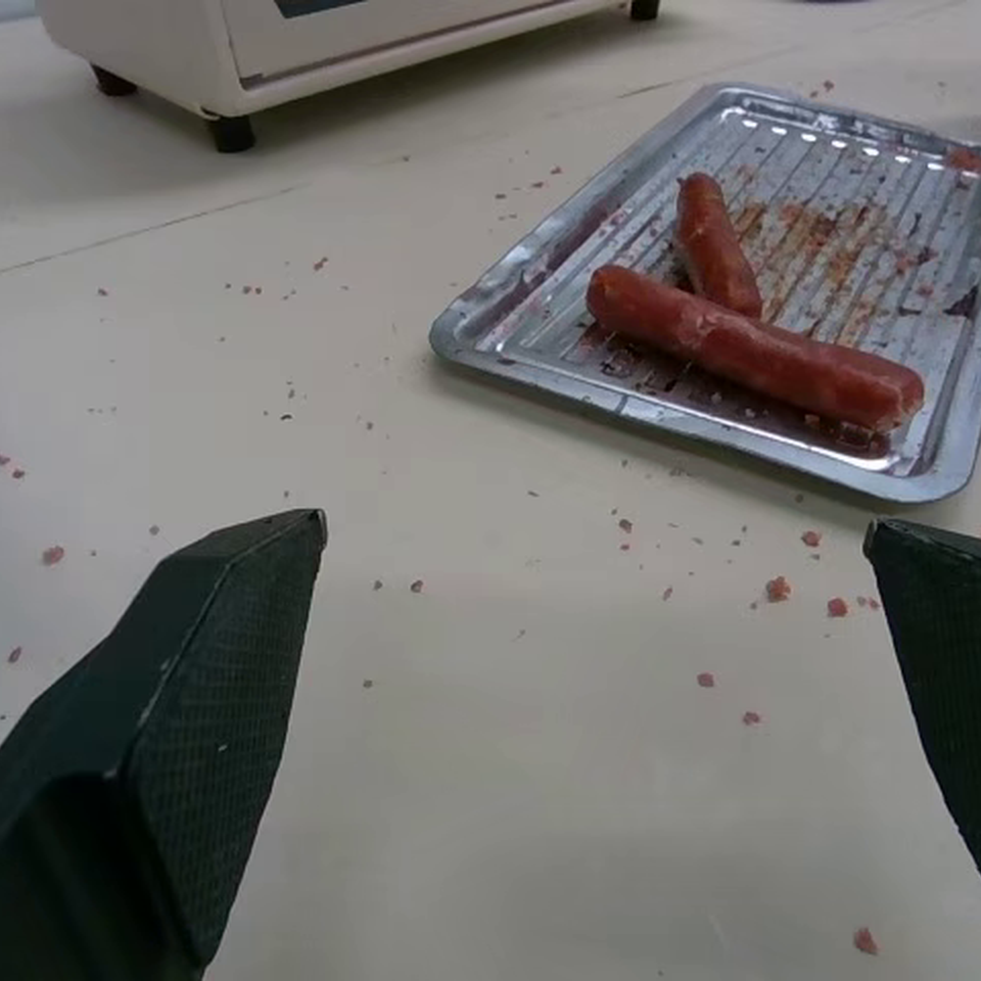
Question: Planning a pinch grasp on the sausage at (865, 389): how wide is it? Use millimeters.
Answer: 16 millimeters

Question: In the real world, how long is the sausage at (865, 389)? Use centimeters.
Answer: 9.0 centimeters

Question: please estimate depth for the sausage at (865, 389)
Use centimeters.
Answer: 19.3 centimeters

